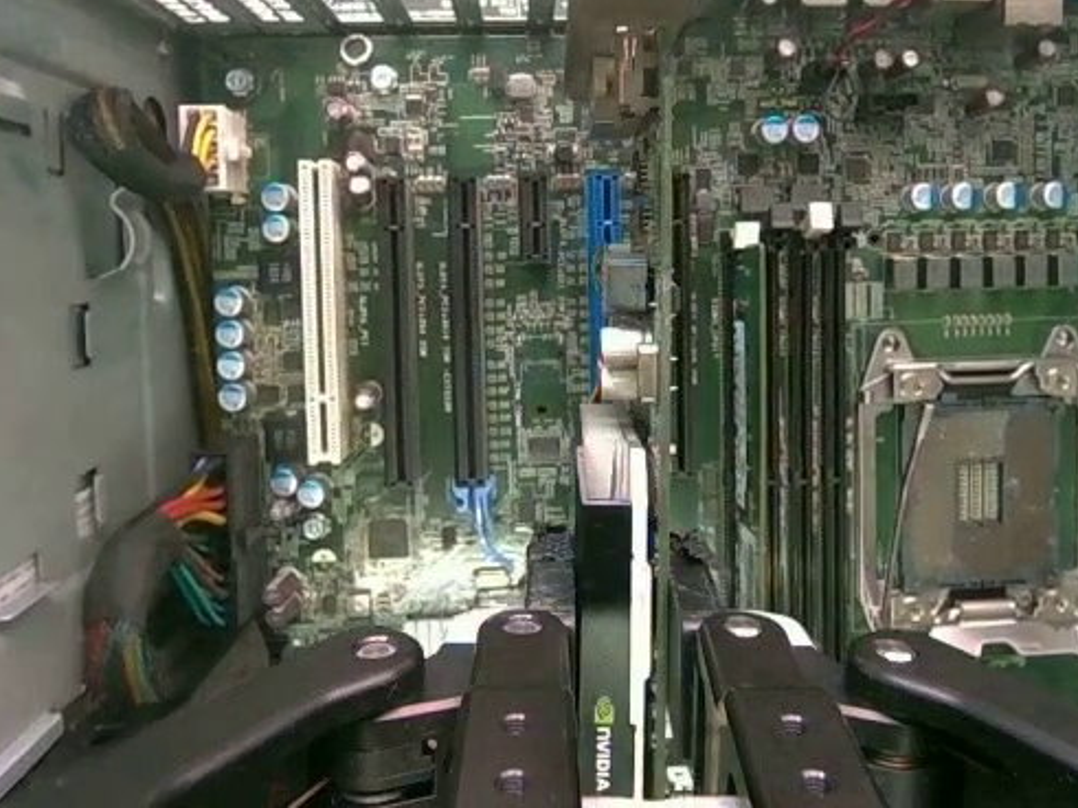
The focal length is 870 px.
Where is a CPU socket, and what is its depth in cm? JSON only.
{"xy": [980, 490], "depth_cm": 26.8}
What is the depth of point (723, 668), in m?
0.096
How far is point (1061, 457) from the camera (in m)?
0.269
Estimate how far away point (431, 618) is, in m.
0.260
